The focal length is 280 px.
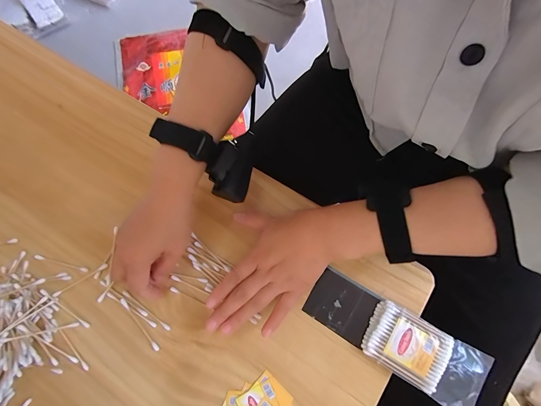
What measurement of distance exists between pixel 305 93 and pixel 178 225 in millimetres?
274

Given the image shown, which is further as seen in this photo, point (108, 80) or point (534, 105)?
point (108, 80)

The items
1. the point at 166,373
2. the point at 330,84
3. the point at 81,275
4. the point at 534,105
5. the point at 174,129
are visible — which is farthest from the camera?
the point at 330,84

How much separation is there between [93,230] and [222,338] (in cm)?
21.7

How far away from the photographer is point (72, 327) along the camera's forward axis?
30.2cm

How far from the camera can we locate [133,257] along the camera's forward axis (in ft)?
0.851

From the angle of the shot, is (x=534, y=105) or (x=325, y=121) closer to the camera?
(x=534, y=105)

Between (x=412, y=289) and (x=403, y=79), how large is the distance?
234mm

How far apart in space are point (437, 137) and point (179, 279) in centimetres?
29.0

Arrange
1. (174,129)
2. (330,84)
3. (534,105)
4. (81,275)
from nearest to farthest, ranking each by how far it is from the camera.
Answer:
(534,105)
(174,129)
(81,275)
(330,84)

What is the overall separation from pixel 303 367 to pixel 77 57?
127.4 cm

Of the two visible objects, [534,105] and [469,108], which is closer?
[534,105]

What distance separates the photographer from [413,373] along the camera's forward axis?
0.922 ft

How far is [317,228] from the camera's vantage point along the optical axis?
0.918 ft

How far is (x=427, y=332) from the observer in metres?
0.292

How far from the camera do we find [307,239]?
282 mm

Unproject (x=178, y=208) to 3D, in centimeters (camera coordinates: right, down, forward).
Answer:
(-8.7, 0.5, 26.1)

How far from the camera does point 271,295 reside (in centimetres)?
29.3

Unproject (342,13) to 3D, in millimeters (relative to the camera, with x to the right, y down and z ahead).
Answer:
(46, -123, 189)

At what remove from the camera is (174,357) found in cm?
29.6

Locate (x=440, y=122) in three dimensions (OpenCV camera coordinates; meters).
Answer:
(0.122, -0.058, 0.211)

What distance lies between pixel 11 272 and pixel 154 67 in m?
0.957

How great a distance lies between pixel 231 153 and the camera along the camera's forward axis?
0.271 metres
